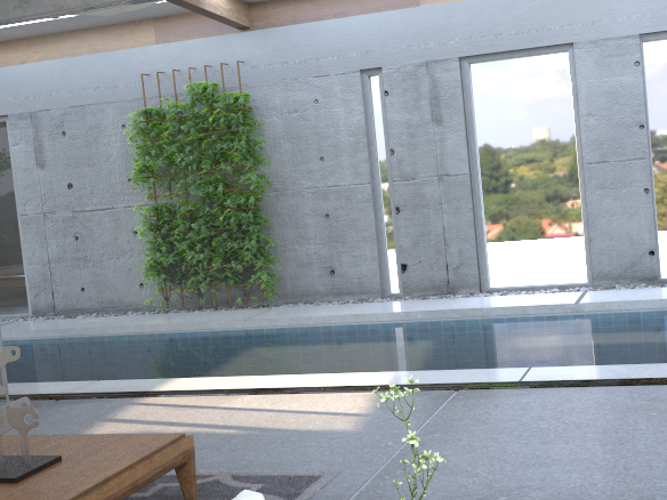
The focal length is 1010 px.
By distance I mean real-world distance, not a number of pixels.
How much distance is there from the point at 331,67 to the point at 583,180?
9.68 feet

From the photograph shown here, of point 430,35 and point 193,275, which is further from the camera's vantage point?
point 193,275

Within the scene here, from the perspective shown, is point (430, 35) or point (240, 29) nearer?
point (430, 35)

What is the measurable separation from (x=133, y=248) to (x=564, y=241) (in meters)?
5.03

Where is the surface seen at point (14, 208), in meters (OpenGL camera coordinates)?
(-3.90, 0.51, -12.64)

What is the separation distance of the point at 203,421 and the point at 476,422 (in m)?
1.75

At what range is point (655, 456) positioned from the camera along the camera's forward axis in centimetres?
463

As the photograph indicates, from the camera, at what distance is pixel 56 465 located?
14.1 feet

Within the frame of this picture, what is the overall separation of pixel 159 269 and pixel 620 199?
5223 millimetres

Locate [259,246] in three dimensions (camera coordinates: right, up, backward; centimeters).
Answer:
(-81, 5, -1127)

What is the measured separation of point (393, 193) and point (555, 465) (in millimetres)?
6411

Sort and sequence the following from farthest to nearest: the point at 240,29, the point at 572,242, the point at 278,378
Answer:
the point at 240,29, the point at 572,242, the point at 278,378

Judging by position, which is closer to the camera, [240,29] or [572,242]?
[572,242]

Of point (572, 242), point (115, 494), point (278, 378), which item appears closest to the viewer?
point (115, 494)

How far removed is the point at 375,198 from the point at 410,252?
71 centimetres

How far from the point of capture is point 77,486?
3.95m

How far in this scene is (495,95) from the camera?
34.1 feet

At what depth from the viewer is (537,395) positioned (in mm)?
6023

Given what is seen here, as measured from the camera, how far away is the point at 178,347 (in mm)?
9638

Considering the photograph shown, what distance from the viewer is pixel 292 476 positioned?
493 cm

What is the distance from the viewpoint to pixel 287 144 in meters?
11.2

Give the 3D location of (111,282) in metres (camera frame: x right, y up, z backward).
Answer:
(-2.63, -0.38, -12.18)

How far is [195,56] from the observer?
11.5m
